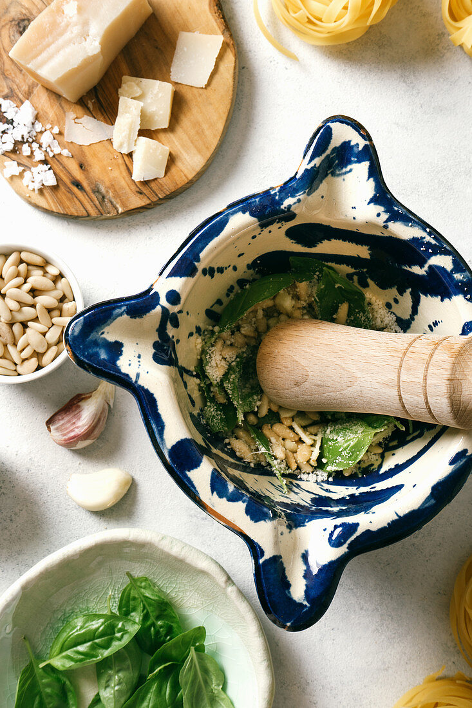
- the cheese cube near (127, 125) / the surface at (364, 82) distance: 0.117 m
- depth reading for the cheese cube near (127, 125): 0.387 m
- camera-to-surface at (268, 318) distance: 0.353 m
- measured distance the surface at (268, 318) to the surface at (72, 225): 0.113 m
- the surface at (269, 168) depth (from camera): 0.400 m
- the surface at (364, 82) distance from viewpoint: 0.404 m
- the surface at (72, 225) range from camera: 0.400 m
